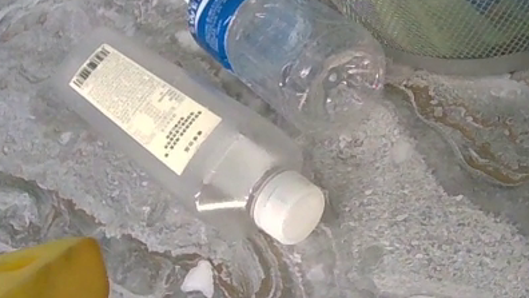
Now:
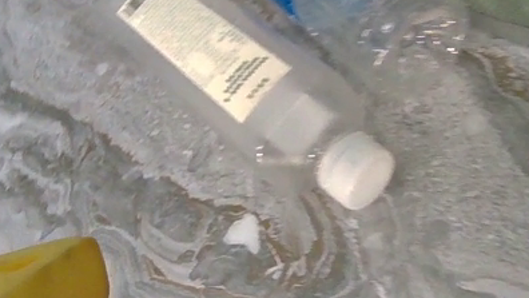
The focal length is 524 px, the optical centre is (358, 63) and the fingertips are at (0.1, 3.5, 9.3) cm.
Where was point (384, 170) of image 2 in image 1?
[315, 204]
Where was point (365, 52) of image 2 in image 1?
[289, 97]
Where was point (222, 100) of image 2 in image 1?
[163, 156]
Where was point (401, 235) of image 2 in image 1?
[340, 264]
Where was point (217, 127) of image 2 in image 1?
[162, 181]
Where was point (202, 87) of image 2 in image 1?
[145, 145]
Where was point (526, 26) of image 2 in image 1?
[439, 56]
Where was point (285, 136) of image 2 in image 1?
[219, 183]
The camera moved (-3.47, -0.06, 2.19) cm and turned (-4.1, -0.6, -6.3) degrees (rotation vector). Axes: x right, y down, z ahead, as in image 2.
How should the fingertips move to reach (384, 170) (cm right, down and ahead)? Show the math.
In image 1: (315, 204)
Lens distortion: small
With the camera's turn undone = (315, 204) rotated by (4.1, 0.6, 6.3) degrees = (308, 159)
Parallax in x = 308 - 384 = -76 px
Pixels from centre = 308 - 358 = -50 px
Depth = (focal length * move right - pixels from centre * move ahead) / parallax = (524 * (-3.47) - (-50) * 2.19) / (-76) = (-1818.28 - (-109.5)) / (-76) = -1708.78 / (-76) = 22.5 cm
Right of the camera = (x - centre x) * depth / focal length = (384 - 358) * 22.5 / 524 = 1.1 cm
Down from the camera = (y - centre y) * depth / focal length = (170 - 63) * 22.5 / 524 = 4.6 cm
From the fingertips = (right, down, depth) - fingertips = (1.1, 4.6, 22.5) - (0.1, 3.5, 9.3) = (1.0, 1.1, 13.2) cm
Between the fingers? no
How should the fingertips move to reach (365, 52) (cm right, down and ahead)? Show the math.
In image 1: (289, 97)
Lens distortion: small
With the camera's turn undone = (289, 97) rotated by (4.1, 0.6, 6.3) degrees = (293, 52)
Parallax in x = 293 - 365 = -72 px
Pixels from centre = 293 - 358 = -65 px
Depth = (focal length * move right - pixels from centre * move ahead) / parallax = (524 * (-3.47) - (-65) * 2.19) / (-72) = (-1818.28 - (-142.35)) / (-72) = -1675.93 / (-72) = 23.3 cm
Right of the camera = (x - centre x) * depth / focal length = (365 - 358) * 23.3 / 524 = 0.3 cm
Down from the camera = (y - centre y) * depth / focal length = (52 - 63) * 23.3 / 524 = -0.5 cm
From the fingertips = (right, down, depth) - fingertips = (0.3, -0.5, 23.3) - (0.1, 3.5, 9.3) = (0.2, -4.0, 14.0) cm
Between the fingers? no
